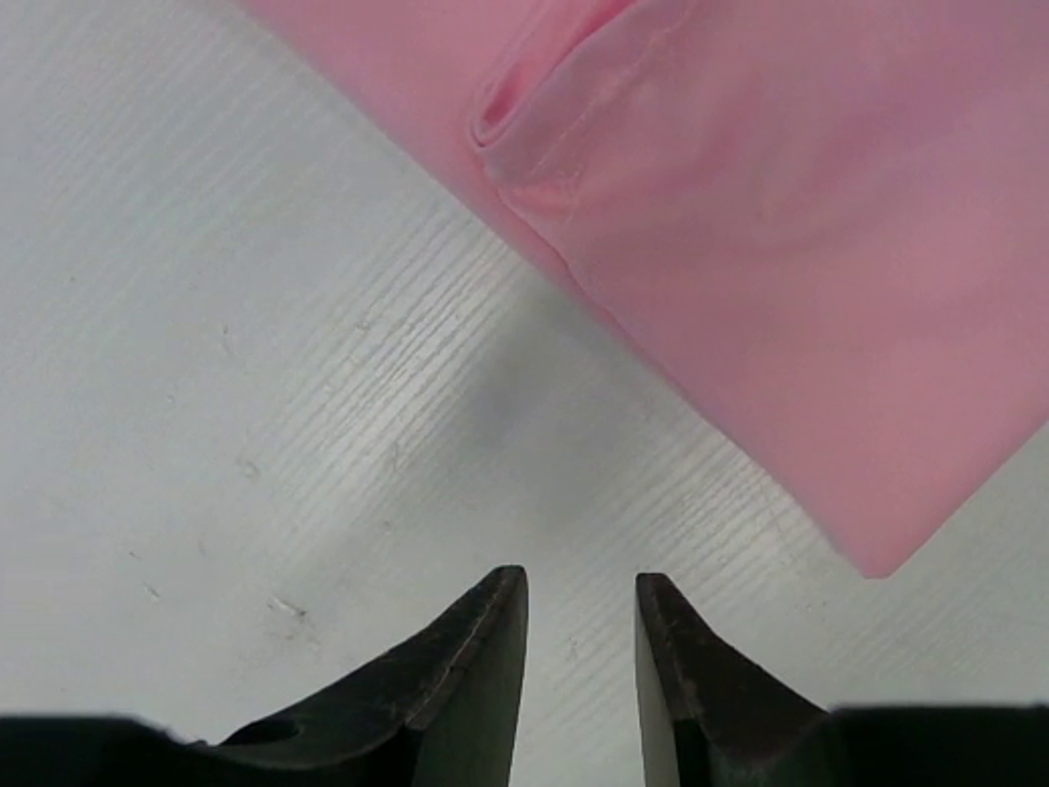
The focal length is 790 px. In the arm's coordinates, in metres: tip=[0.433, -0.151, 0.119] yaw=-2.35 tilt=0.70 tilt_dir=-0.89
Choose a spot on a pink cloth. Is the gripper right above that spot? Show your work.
Pink cloth: at (880, 222)
Spot straight below the gripper: (564, 493)
Error right in the image: about 0.090 m
Error up in the image: about 0.079 m
Image right, in the arm's axes = (cos(yaw), sin(yaw)) = (cos(-2.35), sin(-2.35)) = (-0.703, -0.711)
Image up, in the arm's axes = (-sin(yaw), cos(yaw)) = (0.711, -0.703)
Move = error right * image right + error up * image up = 0.090 * (-0.703, -0.711) + 0.079 * (0.711, -0.703) = (-0.007, -0.120) m
Goal = tip + move = (0.433, -0.151) + (-0.007, -0.120) = (0.426, -0.271) m
Distance to move = sqrt((-0.007)^2 + (-0.120)^2) = 0.120 m
Lined up (within 0.02 m)? 0.120 >= 0.02, so no
